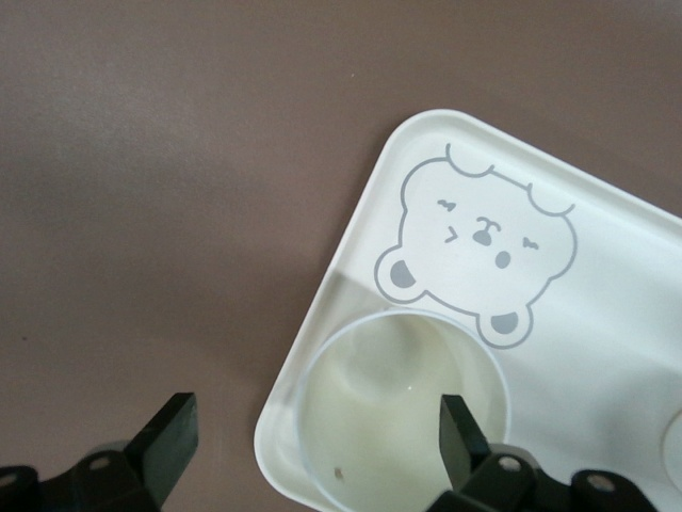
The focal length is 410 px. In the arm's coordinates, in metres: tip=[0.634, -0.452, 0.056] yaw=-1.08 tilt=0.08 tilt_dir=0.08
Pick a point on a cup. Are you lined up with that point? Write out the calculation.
Cup: at (373, 386)
Going straight down, the gripper lands at: (321, 378)
Offset right in the picture ≈ 0.028 m
Offset up in the picture ≈ -0.007 m
Picture right, in the arm's axes = (cos(yaw), sin(yaw)) = (cos(-1.08), sin(-1.08)) = (0.471, -0.882)
Picture up, in the arm's axes = (-sin(yaw), cos(yaw)) = (0.882, 0.471)
Move = offset right * picture right + offset up * picture up = 0.028 * (0.471, -0.882) + (-0.007) * (0.882, 0.471) = (0.007, -0.028) m
Target = tip + move = (0.634, -0.452) + (0.007, -0.028) = (0.641, -0.480) m
Distance to move = sqrt(0.007^2 + (-0.028)^2) = 0.029 m
Lined up (within 0.02 m)? 0.029 >= 0.02, so no
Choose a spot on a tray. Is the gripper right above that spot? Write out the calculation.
Tray: at (476, 229)
Going straight down, the gripper lands at: (321, 378)
Offset right in the picture ≈ 0.086 m
Offset up in the picture ≈ 0.078 m
Picture right, in the arm's axes = (cos(yaw), sin(yaw)) = (cos(-1.08), sin(-1.08)) = (0.471, -0.882)
Picture up, in the arm's axes = (-sin(yaw), cos(yaw)) = (0.882, 0.471)
Move = offset right * picture right + offset up * picture up = 0.086 * (0.471, -0.882) + 0.078 * (0.882, 0.471) = (0.109, -0.039) m
Target = tip + move = (0.634, -0.452) + (0.109, -0.039) = (0.743, -0.491) m
Distance to move = sqrt(0.109^2 + (-0.039)^2) = 0.116 m
Lined up (within 0.02 m)? 0.116 >= 0.02, so no
